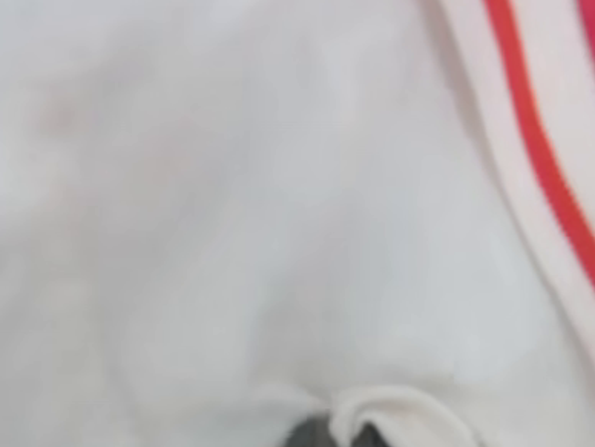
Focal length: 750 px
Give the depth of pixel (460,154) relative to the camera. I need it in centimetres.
Estimated at 11.1 cm.
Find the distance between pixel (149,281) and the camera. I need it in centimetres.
That's 10.7 cm.
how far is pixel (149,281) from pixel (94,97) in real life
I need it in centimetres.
I'd say 2.5 cm.
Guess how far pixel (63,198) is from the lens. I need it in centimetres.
Pixel (63,198) sits about 10.4 cm away.
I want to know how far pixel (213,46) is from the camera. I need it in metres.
Maybe 0.106 m.
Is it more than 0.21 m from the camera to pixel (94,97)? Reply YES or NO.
NO
